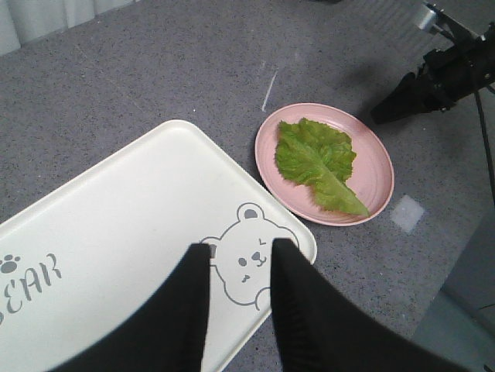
Input: If you read the photo like a line of English text, does the plate located at 372,178 come after or before the middle?
Output: after
Input: If a hook dragged the plate located at 372,178 horizontally until it lined up with the picture's centre, would it move left or right?
Output: left
